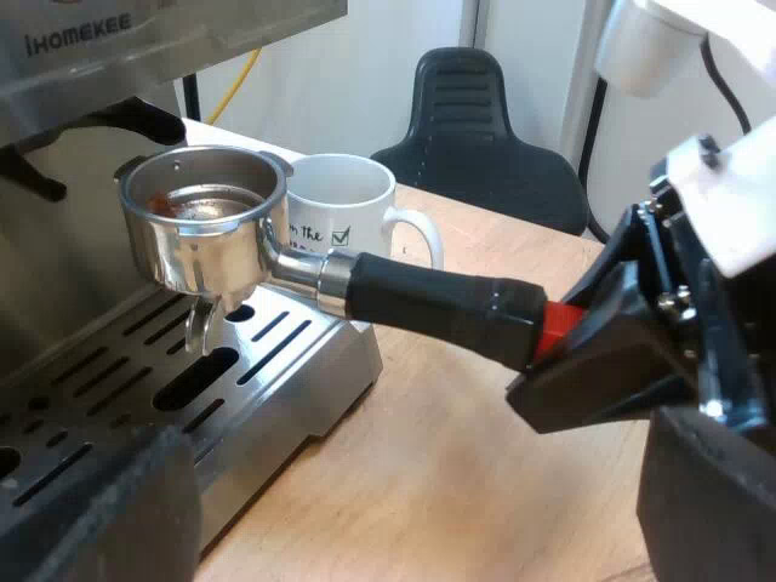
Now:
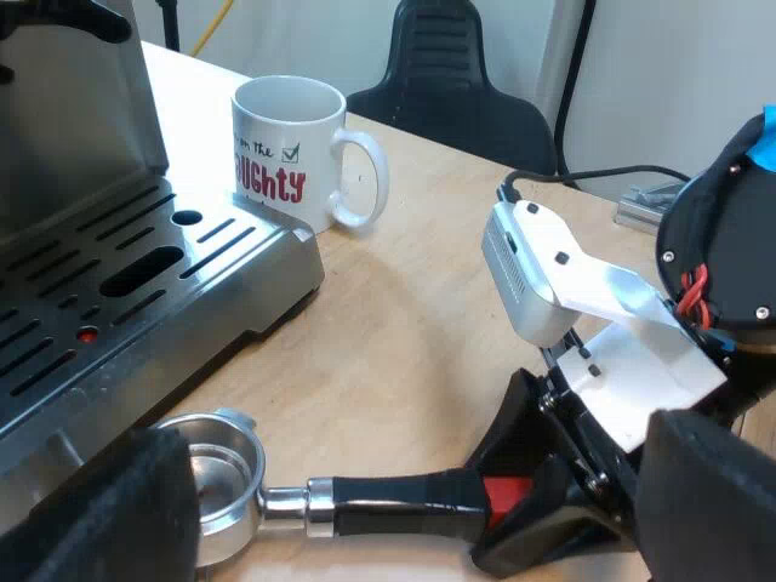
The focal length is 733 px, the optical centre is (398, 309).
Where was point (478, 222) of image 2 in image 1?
hidden
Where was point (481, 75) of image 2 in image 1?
[505, 128]
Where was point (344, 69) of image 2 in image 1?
[365, 128]
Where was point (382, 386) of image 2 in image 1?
[455, 489]
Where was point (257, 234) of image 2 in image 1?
[314, 328]
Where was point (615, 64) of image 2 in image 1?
[638, 110]
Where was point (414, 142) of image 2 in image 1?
[455, 209]
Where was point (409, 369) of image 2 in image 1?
[481, 467]
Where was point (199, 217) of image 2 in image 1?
[251, 312]
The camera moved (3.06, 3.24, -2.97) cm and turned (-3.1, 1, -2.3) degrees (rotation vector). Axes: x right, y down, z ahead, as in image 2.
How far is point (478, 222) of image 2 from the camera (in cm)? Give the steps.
In image 1: hidden, so can't triangulate
Depth ≈ 60.4 cm
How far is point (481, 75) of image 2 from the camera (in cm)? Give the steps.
In image 1: (505, 128)
Lens distortion: small
With the camera's turn undone = (505, 128) rotated by (3.1, -1, 2.3) degrees = (502, 90)
Shift in x = 502 − 481 = 21 px
Pixels from centre = 502 − 398 = 104 px
Depth = (focal length × move right − pixels from centre × move ahead) / shift = (733 × 3.06 − 104 × (-2.97)) / 21 = (2242.98 − (-308.88)) / 21 = 2551.86 / 21 = 121.5 cm
